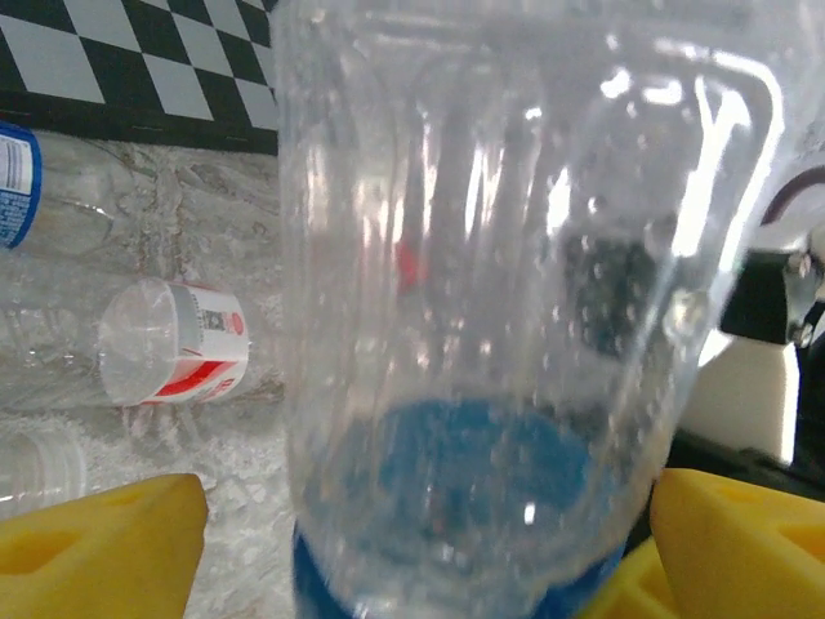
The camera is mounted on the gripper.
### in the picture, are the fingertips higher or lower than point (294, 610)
Higher.

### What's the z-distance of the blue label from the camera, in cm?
21.4 centimeters.

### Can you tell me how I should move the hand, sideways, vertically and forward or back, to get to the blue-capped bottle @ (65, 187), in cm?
Left: 20.8 centimeters; up: 1.1 centimeters; forward: 21.9 centimeters.

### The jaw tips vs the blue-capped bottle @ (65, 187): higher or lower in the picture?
Lower.

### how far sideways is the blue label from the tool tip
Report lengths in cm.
Left: 17.3 centimeters.

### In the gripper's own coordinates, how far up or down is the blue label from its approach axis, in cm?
Up: 3.7 centimeters.

